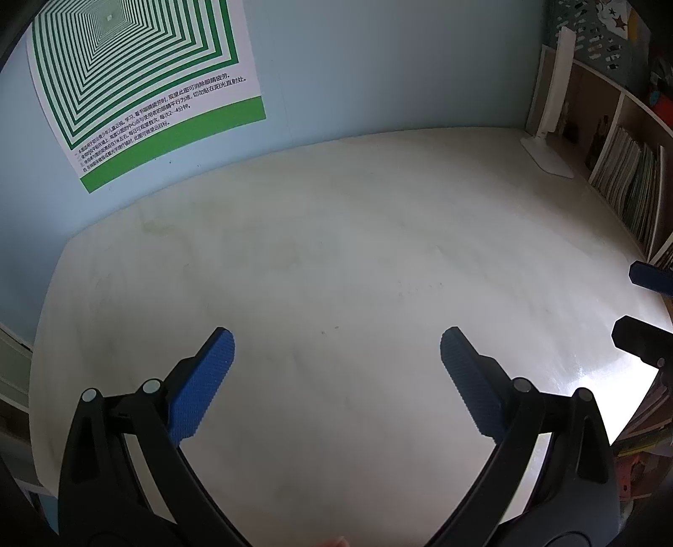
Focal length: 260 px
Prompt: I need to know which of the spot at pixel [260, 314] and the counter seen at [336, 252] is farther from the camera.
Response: the counter seen at [336, 252]

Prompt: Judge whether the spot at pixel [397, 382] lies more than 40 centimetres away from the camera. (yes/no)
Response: no

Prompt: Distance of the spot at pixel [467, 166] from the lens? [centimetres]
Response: 40.1 centimetres

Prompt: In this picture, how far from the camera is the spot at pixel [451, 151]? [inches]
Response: 17.1 inches

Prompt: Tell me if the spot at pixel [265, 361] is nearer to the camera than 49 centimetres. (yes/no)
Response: yes

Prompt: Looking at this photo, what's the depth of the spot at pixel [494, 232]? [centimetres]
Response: 30.7 centimetres

